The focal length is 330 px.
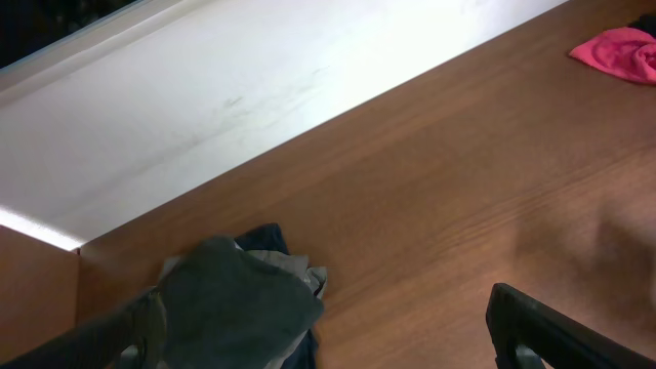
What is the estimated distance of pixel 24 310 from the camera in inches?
23.85

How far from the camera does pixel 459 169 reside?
664 millimetres

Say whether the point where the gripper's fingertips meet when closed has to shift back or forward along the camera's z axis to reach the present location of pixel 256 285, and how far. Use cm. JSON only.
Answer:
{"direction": "forward", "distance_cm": 44.1}

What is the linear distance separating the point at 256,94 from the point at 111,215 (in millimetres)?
457

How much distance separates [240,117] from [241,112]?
13 mm

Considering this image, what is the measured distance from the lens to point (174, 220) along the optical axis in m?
0.78

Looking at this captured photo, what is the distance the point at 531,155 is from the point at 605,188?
128 mm

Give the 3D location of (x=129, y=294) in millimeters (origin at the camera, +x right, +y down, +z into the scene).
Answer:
(-428, 234, 707)

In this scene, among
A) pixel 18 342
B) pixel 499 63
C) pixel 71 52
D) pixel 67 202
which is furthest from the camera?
pixel 499 63

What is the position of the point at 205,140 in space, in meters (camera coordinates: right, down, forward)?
(-0.271, -0.097, 0.726)

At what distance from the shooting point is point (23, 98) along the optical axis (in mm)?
530

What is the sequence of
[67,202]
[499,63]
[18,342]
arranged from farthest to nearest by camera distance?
[499,63], [67,202], [18,342]

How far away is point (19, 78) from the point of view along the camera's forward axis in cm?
51.2

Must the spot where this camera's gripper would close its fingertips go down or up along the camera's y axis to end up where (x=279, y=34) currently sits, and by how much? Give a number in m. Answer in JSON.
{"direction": "up", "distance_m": 0.312}

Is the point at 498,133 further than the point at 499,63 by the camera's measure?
No

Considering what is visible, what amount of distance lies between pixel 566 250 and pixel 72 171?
3.015ft

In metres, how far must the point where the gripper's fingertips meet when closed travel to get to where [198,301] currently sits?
0.49

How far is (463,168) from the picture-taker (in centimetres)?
66.2

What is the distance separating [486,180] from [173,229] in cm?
68.3

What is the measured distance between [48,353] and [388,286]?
56.4 cm

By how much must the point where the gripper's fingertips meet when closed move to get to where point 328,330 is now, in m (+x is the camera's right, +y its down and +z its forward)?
(-0.001, 0.216, 0.475)

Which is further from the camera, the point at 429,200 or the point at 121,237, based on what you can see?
the point at 121,237

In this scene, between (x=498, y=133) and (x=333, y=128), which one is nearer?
(x=498, y=133)

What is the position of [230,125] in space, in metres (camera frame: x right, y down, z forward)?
(-0.215, -0.130, 0.720)

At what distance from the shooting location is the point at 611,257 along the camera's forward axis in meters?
0.52

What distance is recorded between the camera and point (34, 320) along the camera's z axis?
2.023 ft

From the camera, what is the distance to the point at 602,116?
0.64 meters
